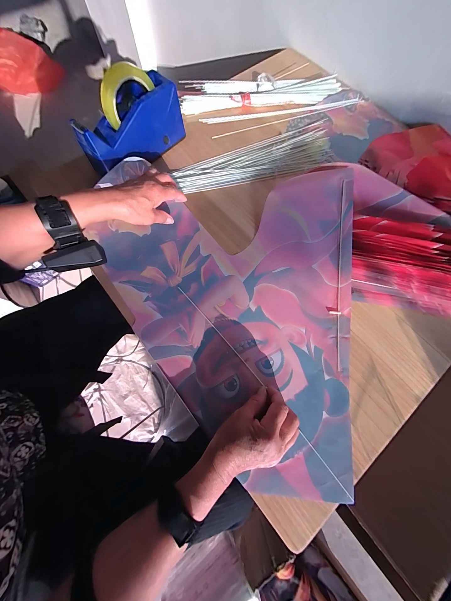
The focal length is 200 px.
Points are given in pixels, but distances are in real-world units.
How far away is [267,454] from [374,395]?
0.671 ft

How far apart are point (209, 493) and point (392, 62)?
1538 mm

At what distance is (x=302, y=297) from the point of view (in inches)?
13.98

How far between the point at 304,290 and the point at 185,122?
501 mm

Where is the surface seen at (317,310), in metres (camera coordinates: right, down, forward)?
(0.157, 0.017, 0.346)

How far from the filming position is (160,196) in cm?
32.5

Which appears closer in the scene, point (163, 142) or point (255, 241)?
point (255, 241)

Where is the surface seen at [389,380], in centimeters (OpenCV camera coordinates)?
(26.4, 12.9, 32.5)

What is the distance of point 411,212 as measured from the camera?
1.217 feet

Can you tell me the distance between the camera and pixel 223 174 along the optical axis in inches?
16.98

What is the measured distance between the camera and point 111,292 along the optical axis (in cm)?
35.8

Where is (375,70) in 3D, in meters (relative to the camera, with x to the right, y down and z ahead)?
(0.652, -1.001, 0.879)

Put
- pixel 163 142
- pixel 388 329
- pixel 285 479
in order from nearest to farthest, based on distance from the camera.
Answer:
1. pixel 285 479
2. pixel 388 329
3. pixel 163 142

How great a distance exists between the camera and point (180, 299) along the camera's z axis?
1.157 ft

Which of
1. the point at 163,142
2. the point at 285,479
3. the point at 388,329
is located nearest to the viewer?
the point at 285,479

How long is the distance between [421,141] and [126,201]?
2.101 ft

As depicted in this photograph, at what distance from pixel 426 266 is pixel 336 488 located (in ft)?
1.230

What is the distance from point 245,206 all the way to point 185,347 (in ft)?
0.992

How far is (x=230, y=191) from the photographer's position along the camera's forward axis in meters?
0.425

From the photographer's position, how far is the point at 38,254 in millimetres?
274

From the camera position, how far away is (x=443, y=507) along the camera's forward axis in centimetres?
30.6

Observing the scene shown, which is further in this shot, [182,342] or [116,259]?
[116,259]
